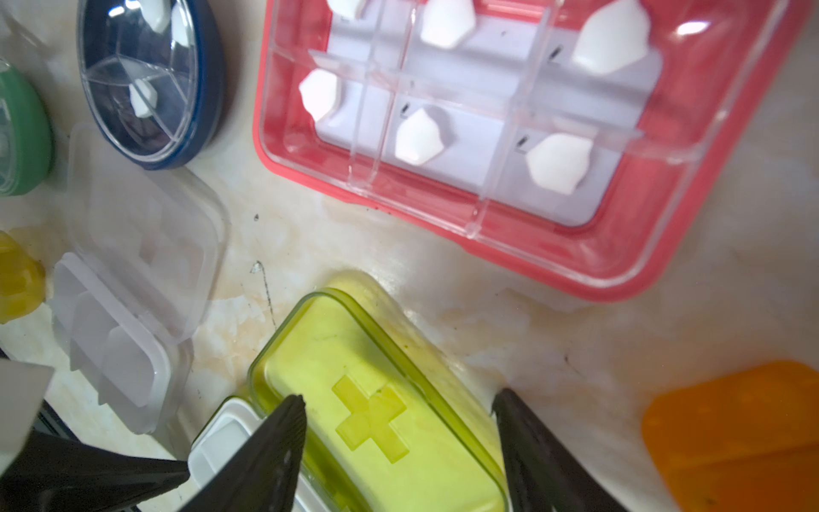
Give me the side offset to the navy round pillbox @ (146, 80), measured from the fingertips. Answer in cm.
10.8 cm to the left

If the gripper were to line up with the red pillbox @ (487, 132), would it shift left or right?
Right

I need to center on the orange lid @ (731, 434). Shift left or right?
Right

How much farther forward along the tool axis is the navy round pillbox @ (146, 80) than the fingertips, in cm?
7.3 cm

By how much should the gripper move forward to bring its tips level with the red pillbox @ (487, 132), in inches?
0.9 in

